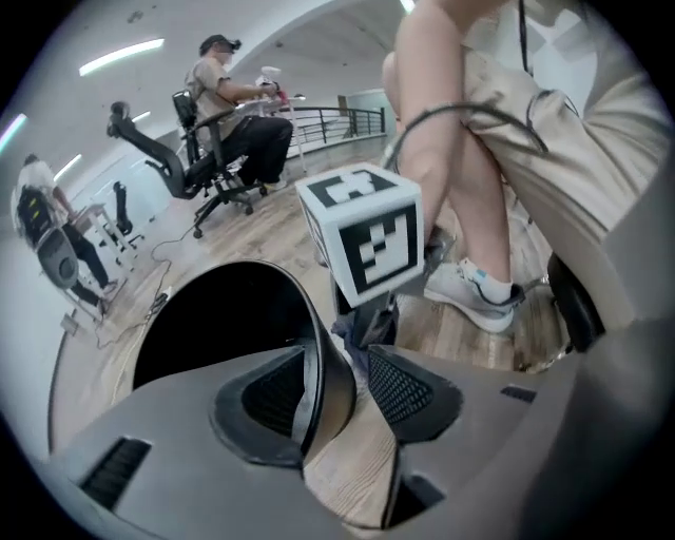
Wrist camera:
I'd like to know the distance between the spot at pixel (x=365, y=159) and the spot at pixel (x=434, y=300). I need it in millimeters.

1591 millimeters

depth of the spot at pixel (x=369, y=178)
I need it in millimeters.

96 millimeters

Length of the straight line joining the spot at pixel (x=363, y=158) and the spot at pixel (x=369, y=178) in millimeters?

1768 millimeters

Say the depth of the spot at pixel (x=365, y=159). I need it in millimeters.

1414 millimeters

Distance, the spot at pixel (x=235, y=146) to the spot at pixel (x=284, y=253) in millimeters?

926 millimeters

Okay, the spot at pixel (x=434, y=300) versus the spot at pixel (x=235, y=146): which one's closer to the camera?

The spot at pixel (x=434, y=300)

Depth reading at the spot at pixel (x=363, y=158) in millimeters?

1459 millimeters

